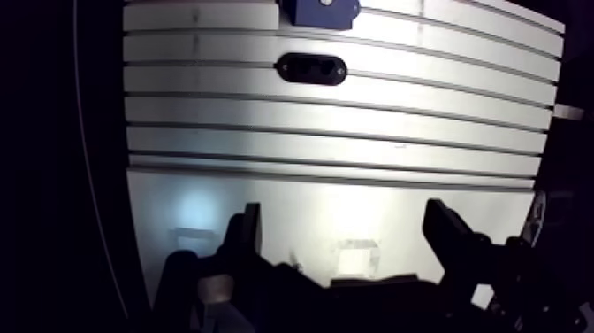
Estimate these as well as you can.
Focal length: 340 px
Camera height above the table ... 0.517 meters
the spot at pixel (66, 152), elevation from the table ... 0.061 meters
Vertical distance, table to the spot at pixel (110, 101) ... 0.000 meters
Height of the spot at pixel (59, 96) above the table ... 0.055 meters
